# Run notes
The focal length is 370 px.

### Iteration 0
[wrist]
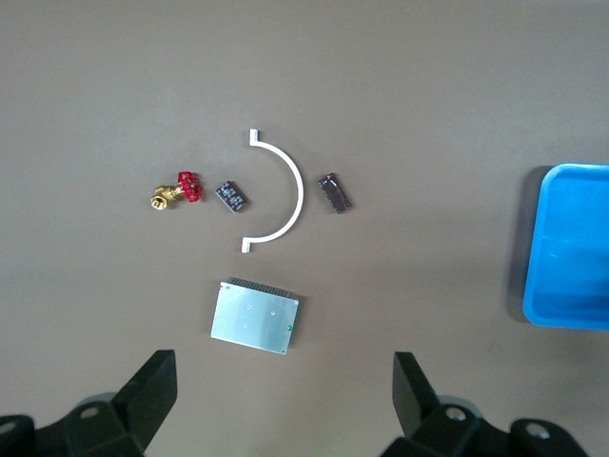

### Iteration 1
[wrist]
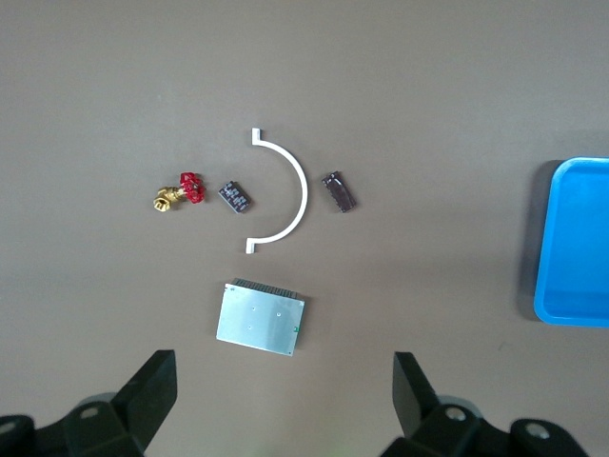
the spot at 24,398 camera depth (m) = 0.679
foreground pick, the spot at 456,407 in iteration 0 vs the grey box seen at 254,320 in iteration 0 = spot at 456,407 in iteration 0
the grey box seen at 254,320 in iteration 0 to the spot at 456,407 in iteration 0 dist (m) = 0.518
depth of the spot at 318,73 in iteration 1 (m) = 0.568
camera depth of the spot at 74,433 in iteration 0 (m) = 0.096
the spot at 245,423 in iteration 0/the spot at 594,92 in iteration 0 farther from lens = spot at 245,423 in iteration 0
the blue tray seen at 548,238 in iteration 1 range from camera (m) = 0.565
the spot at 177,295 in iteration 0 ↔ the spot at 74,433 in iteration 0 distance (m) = 0.573
